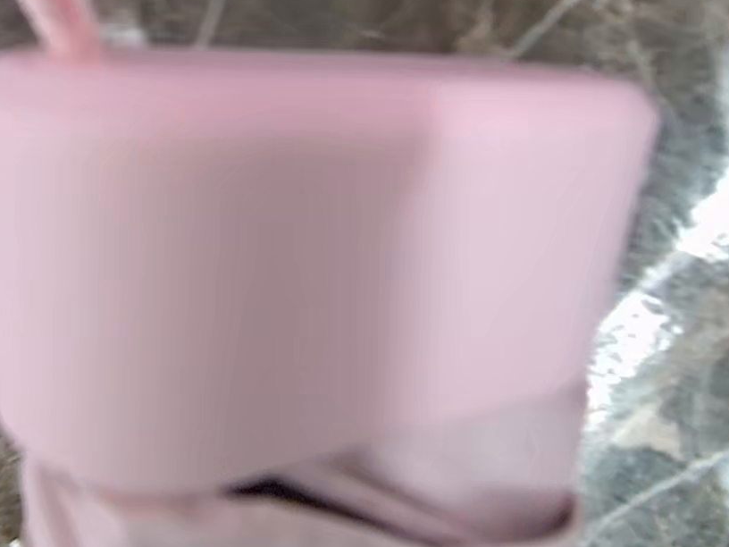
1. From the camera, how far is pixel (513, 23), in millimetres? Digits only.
140
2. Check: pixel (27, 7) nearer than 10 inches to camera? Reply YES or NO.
YES
